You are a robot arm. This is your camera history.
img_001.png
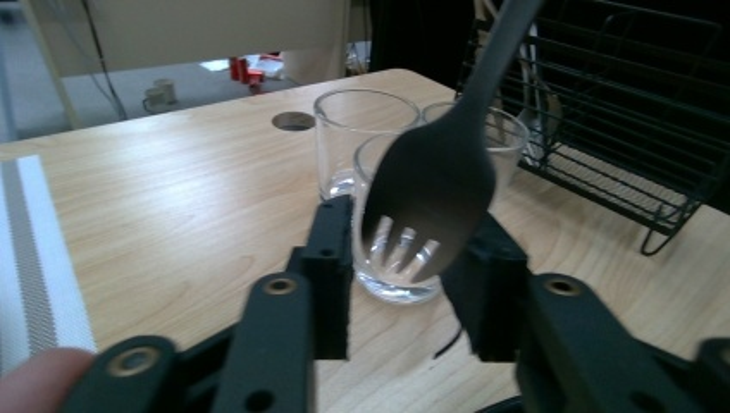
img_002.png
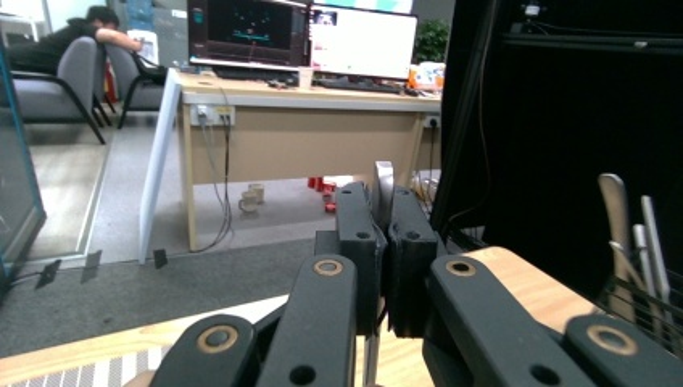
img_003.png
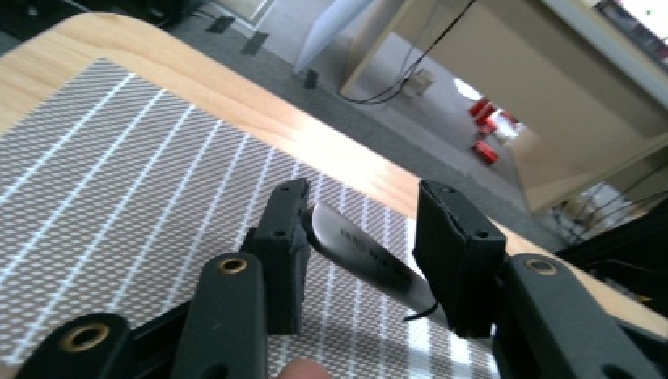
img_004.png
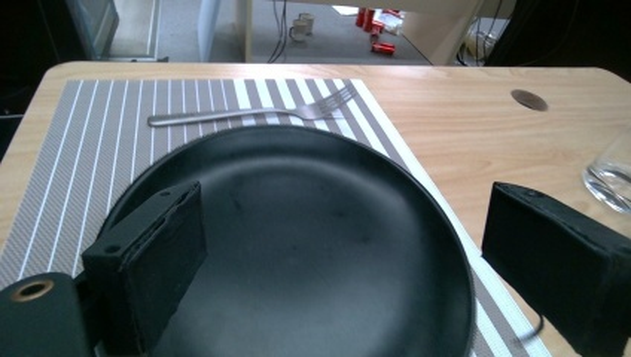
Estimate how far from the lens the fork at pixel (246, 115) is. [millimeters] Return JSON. {"result_mm": 303}
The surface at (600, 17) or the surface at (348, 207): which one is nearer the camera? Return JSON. {"result": "surface at (348, 207)"}
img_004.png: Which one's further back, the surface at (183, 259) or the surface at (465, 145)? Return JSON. {"result": "surface at (465, 145)"}
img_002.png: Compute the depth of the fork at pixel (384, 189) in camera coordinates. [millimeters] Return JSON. {"result_mm": 93}
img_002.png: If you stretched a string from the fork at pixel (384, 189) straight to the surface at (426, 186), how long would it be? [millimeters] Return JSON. {"result_mm": 2312}
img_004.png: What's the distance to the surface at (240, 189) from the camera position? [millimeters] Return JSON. {"result_mm": 229}
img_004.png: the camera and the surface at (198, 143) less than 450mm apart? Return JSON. {"result": true}
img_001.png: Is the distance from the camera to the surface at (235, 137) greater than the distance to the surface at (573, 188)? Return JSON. {"result": true}
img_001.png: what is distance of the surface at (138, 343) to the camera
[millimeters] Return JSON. {"result_mm": 60}
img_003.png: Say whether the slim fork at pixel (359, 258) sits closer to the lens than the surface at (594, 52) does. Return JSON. {"result": true}
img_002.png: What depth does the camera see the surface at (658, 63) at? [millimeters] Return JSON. {"result_mm": 968}
